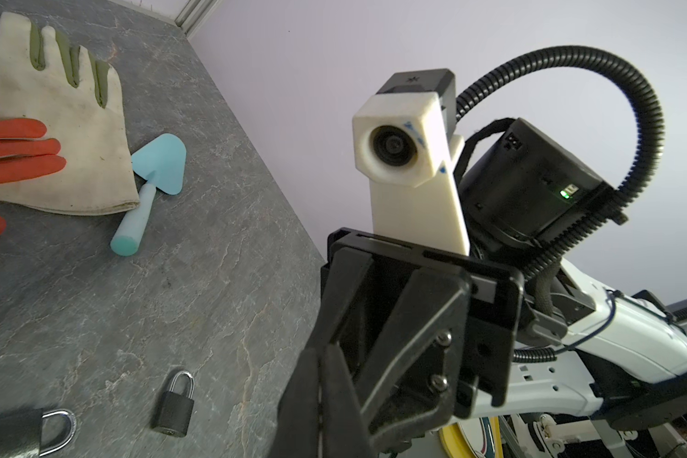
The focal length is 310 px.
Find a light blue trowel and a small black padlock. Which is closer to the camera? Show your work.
Light blue trowel: at (160, 160), depth: about 42.4 cm
Small black padlock: at (175, 405), depth: about 29.3 cm
Depths: 29.3 < 42.4
Closer to the camera: small black padlock
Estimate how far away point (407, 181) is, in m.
0.13
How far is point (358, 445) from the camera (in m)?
0.06
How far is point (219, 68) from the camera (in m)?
0.73
